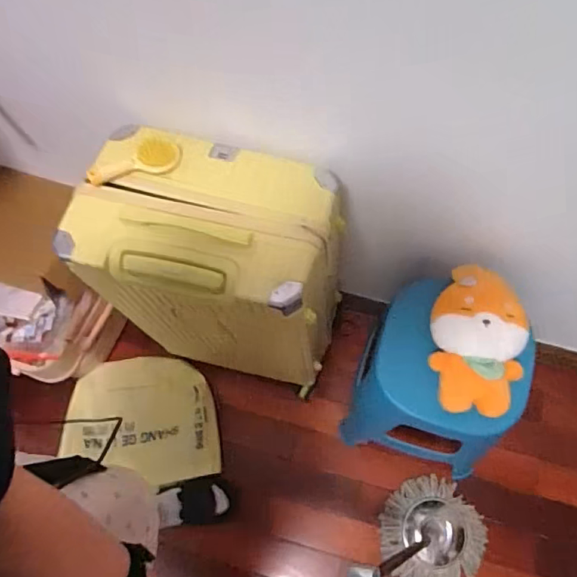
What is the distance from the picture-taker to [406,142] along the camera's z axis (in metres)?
0.769

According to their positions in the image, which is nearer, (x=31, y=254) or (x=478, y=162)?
(x=478, y=162)

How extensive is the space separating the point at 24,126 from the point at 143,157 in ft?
1.437

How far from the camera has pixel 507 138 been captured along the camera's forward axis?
2.339ft

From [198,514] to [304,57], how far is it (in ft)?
3.558

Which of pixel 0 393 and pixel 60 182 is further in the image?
pixel 60 182

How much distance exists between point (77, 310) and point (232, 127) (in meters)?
0.666

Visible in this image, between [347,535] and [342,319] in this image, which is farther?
[342,319]

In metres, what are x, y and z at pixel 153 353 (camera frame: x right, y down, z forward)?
(-0.382, 0.189, 1.417)

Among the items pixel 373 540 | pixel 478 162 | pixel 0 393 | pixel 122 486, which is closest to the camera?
pixel 0 393

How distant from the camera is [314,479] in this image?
1297mm

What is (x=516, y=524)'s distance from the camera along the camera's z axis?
118.3cm

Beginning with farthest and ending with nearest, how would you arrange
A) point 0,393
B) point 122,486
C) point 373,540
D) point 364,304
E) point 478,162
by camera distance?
point 364,304
point 373,540
point 478,162
point 122,486
point 0,393

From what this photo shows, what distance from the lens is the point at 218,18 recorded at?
0.528 meters

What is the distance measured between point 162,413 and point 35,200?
2.105 feet

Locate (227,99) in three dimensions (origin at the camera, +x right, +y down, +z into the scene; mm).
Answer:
(-88, -281, 732)

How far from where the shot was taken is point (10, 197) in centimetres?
126.9

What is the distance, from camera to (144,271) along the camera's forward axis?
78.7 centimetres

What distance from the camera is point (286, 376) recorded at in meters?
1.283

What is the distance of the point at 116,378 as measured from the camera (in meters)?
1.401

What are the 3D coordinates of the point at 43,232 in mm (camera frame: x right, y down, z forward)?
(-595, -136, 1243)

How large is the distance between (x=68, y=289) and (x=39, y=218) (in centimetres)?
19.6

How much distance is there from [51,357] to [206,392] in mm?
395
